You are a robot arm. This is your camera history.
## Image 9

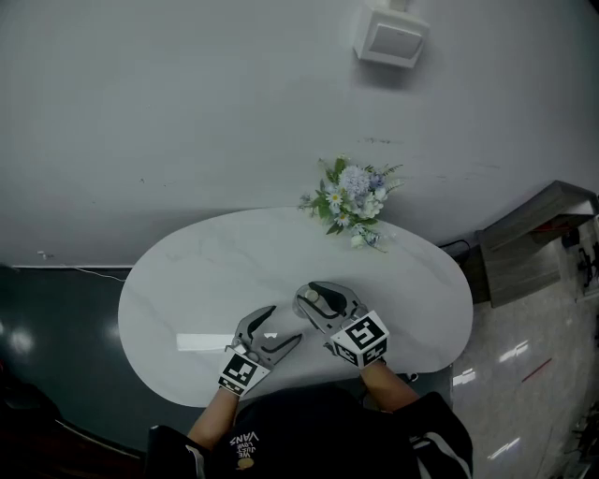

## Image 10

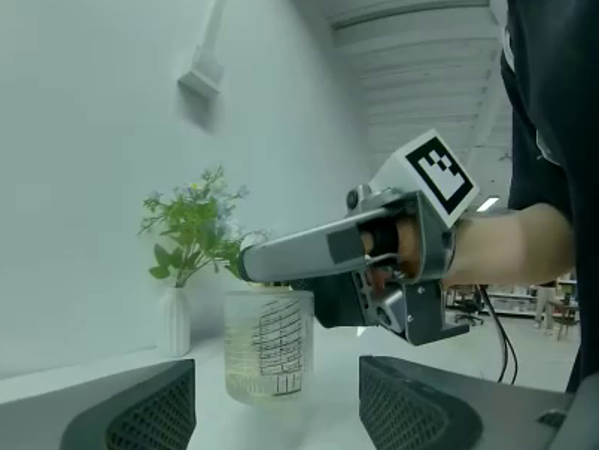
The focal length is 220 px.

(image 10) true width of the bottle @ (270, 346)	6 centimeters
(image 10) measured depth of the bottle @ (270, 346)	14 centimeters
